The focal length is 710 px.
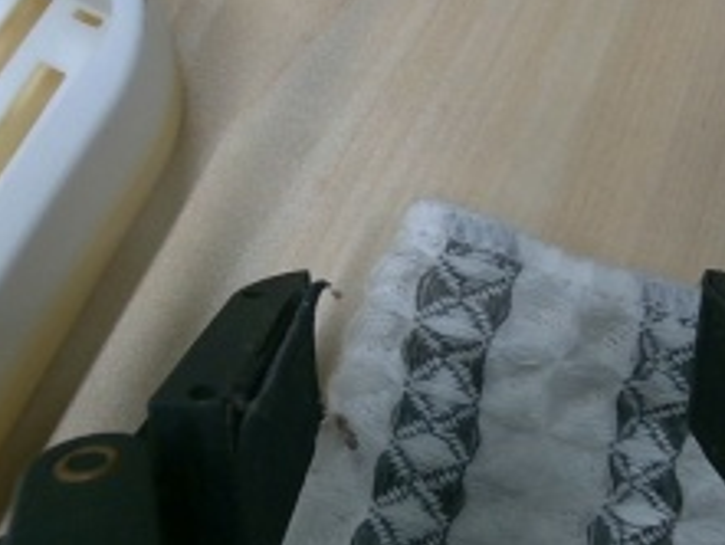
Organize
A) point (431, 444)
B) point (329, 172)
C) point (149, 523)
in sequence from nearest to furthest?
point (149, 523) < point (431, 444) < point (329, 172)

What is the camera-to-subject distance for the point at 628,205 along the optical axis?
12.6 centimetres

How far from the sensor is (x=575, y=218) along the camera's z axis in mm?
125

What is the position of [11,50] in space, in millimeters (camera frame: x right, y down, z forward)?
(-56, -36, 121)

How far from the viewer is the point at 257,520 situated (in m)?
0.07

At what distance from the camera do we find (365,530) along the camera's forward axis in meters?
0.10

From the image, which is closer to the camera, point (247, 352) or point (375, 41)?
point (247, 352)

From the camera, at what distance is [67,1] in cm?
12.3

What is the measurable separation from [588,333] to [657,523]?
0.03 metres

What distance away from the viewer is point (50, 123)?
10.3cm

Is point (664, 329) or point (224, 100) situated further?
point (224, 100)

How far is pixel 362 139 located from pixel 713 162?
6.6cm

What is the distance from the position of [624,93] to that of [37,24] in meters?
0.10

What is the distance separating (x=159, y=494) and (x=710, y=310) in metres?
0.07

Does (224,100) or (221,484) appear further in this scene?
(224,100)

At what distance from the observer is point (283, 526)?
0.08m

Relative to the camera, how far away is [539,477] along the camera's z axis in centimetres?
10.6

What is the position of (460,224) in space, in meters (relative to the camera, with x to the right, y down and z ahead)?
(0.016, -0.007, 0.110)

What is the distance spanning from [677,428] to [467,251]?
4.4cm

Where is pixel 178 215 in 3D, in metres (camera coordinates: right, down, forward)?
(-0.031, -0.010, 0.126)

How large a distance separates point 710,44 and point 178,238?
108 mm

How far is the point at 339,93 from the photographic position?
132mm

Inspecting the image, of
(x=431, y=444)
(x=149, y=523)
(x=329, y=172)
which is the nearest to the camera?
(x=149, y=523)
